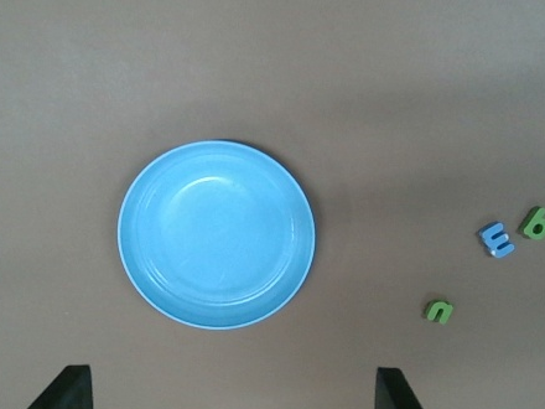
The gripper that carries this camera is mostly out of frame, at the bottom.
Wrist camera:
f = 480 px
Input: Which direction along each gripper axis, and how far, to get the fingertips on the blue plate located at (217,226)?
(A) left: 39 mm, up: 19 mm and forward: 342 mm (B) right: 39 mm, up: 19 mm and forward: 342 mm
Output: (A)
